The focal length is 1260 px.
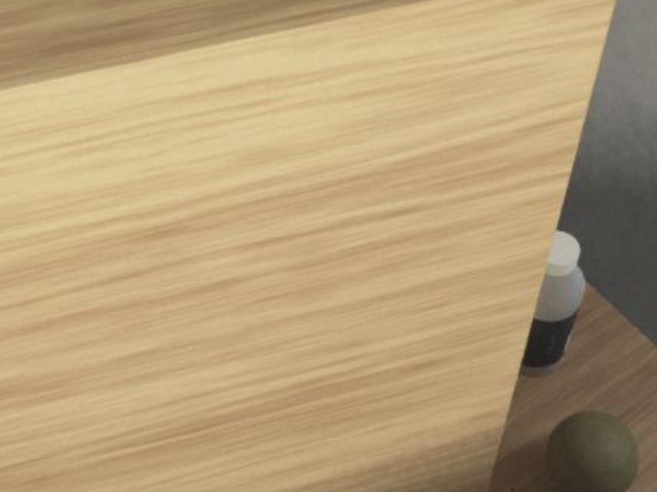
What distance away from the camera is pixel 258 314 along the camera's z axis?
59.4cm

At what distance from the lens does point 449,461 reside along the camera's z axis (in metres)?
0.79

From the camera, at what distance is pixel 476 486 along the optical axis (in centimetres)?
84.0

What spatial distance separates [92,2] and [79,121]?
44 mm

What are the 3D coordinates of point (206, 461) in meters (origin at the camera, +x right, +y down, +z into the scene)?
(-0.068, 0.119, 0.694)

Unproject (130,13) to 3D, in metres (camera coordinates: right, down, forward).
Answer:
(-0.072, -0.084, 0.458)

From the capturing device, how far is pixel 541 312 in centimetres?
90.9

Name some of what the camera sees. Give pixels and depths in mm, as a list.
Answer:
- ball (591, 456): 871 mm

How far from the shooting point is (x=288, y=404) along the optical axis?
672mm

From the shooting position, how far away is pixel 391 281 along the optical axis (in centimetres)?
60.6

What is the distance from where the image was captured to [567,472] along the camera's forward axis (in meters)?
0.88

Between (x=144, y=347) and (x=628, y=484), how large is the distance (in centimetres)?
43.9

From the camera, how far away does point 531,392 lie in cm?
97.3
